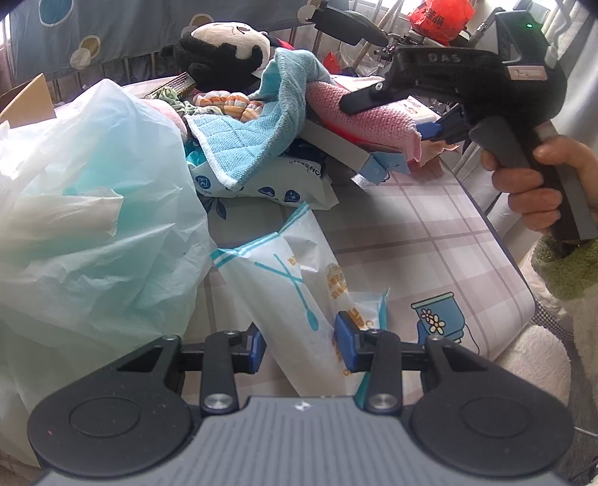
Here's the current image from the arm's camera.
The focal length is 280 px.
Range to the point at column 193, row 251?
14.6 cm.

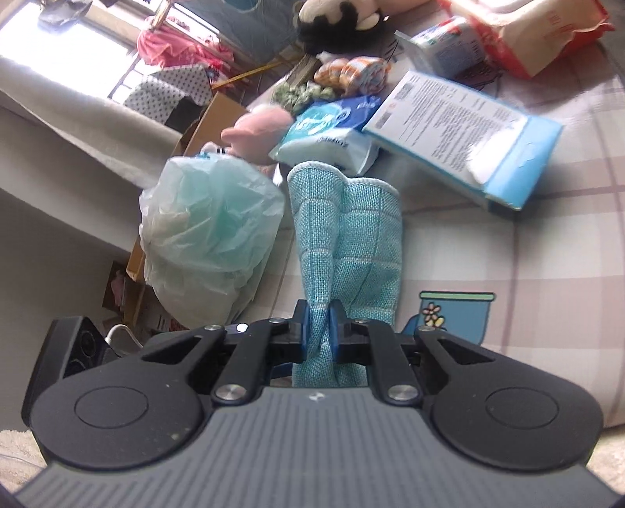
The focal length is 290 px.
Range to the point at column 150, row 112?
114.3 cm.

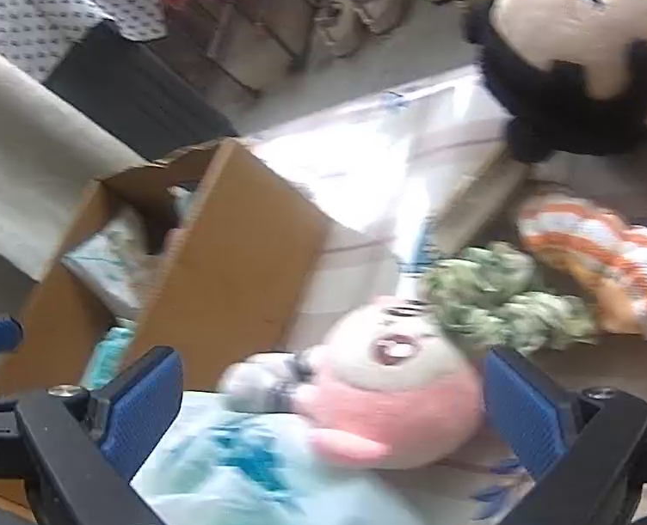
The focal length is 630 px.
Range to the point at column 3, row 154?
101.7 cm.

